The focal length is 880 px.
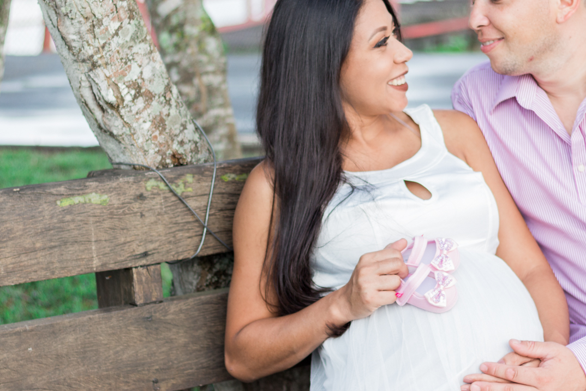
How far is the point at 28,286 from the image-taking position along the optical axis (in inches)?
199

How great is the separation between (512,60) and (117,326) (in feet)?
4.45

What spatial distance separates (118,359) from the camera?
2459 millimetres

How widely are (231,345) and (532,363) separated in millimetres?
817

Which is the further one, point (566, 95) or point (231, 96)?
point (231, 96)

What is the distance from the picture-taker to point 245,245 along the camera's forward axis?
241 centimetres

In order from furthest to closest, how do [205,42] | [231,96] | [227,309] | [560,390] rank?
1. [231,96]
2. [205,42]
3. [227,309]
4. [560,390]

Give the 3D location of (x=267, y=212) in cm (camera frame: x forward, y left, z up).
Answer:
(242, 7, -5)

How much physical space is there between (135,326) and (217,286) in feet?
1.24

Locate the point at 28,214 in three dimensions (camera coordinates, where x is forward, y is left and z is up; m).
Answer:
(2.30, 0.68, -0.05)

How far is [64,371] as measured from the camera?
2390 millimetres

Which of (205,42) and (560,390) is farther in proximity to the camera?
(205,42)

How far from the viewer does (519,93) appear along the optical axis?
2.58 m

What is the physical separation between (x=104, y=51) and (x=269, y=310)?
2.79ft

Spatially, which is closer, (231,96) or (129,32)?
(129,32)

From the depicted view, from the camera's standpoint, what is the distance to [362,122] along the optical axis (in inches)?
104

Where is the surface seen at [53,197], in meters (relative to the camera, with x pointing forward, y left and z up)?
(2.33, 0.63, 0.00)

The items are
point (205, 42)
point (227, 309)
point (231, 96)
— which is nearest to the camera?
point (227, 309)

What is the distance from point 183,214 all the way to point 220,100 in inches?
53.8

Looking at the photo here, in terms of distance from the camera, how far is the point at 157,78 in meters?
2.57

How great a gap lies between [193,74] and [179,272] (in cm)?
120

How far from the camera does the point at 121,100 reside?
249 centimetres

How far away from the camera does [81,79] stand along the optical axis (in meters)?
2.48
